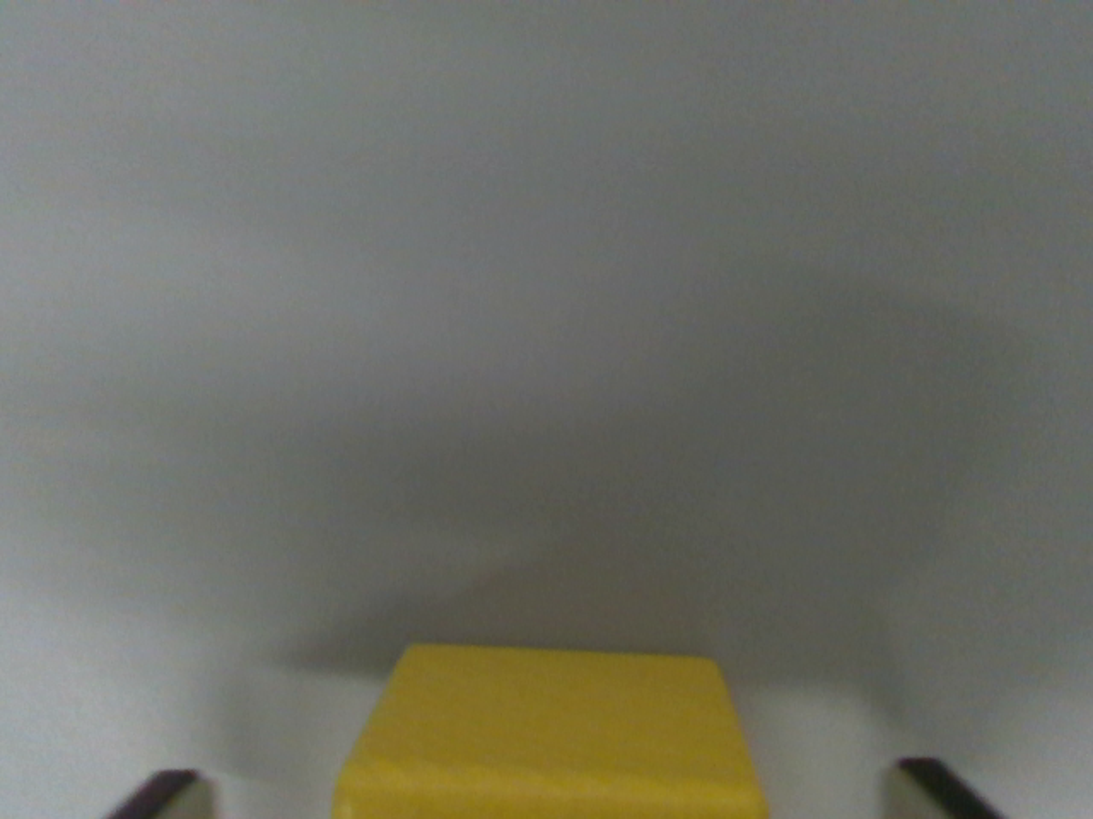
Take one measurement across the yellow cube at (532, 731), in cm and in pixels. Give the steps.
Physical span ≈ 4.2 cm
Opposite edges: (364, 731), (740, 731)
Apparent span = 740 - 364 = 376 px
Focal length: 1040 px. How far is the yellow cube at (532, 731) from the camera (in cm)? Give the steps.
Distance = focal length * physical span / apparent span = 1040 * 4.2 / 376 = 11.6 cm
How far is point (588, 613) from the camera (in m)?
0.143
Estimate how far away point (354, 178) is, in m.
0.138
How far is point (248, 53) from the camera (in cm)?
13.6
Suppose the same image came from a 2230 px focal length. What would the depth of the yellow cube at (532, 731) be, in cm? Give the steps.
Distance = focal length * physical span / apparent span = 2230 * 4.2 / 376 = 24.9 cm
